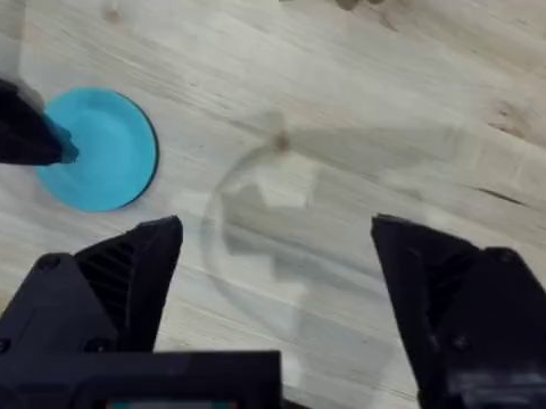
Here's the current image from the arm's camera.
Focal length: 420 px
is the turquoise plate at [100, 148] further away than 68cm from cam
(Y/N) N
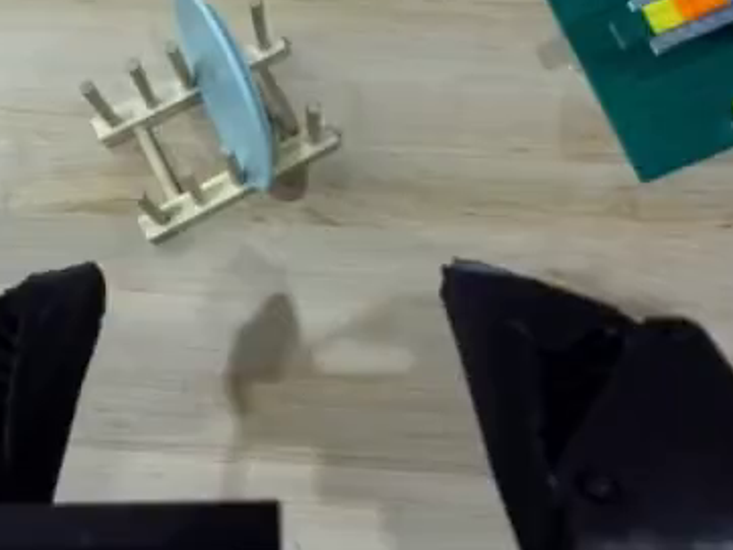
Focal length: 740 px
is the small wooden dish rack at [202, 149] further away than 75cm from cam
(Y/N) N
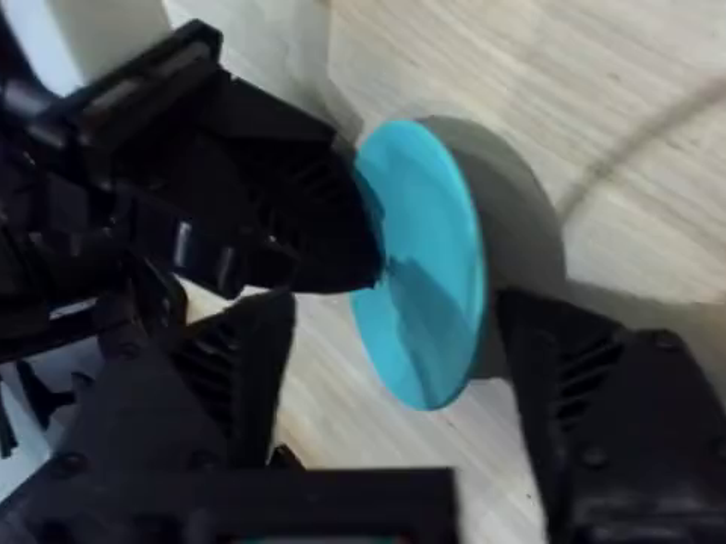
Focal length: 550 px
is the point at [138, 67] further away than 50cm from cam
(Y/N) N
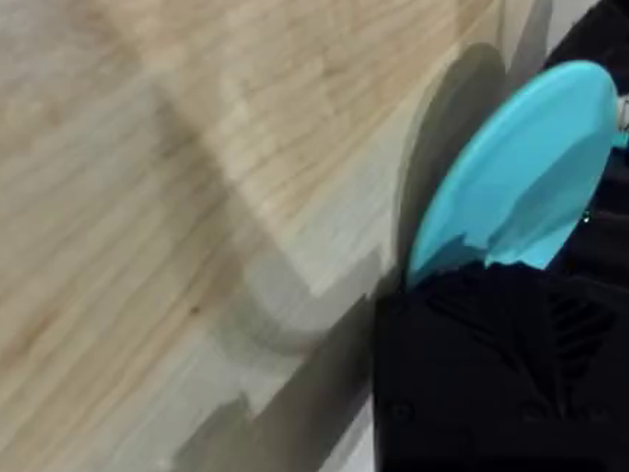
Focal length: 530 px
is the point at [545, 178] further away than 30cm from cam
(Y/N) N
